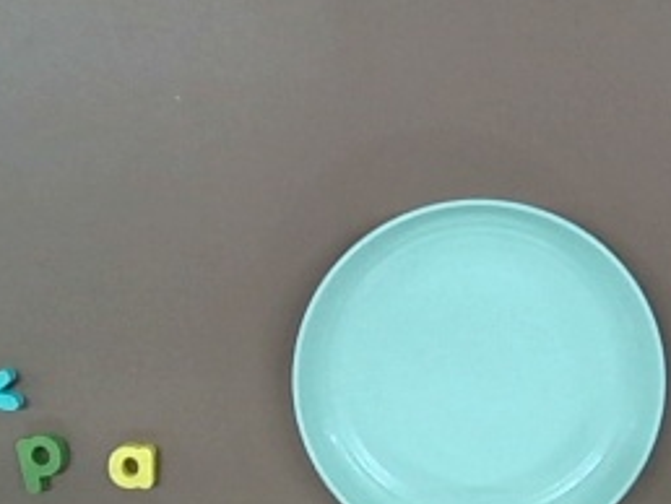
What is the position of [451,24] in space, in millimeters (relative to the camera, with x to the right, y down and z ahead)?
(62, -121, 534)

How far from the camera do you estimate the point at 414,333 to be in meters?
0.554

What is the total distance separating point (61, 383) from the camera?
594 mm

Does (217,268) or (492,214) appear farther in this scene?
(217,268)

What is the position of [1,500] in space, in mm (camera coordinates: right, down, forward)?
(-189, 143, 609)

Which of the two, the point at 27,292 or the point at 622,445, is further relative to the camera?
the point at 27,292

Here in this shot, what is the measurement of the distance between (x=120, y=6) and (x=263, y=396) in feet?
0.743

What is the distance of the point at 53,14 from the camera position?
567 millimetres

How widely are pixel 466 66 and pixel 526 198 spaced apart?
7.8 cm

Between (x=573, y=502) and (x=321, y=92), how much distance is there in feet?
0.863

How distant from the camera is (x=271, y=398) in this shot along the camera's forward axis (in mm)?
576

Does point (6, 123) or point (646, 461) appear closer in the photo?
point (646, 461)

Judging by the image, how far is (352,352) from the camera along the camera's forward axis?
557 mm

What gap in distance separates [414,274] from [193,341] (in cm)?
13.1

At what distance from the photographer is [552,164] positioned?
1.755 feet

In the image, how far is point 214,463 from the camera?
23.10 inches

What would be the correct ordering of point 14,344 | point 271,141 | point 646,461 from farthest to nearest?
1. point 14,344
2. point 271,141
3. point 646,461

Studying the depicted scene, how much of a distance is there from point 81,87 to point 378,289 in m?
0.195

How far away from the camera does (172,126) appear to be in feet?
1.852

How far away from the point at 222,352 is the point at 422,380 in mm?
113

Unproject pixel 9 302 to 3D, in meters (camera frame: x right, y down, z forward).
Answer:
(-0.180, 0.028, 0.592)

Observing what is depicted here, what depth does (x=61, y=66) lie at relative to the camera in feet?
1.869

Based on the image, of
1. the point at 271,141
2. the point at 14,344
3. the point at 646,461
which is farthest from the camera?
the point at 14,344
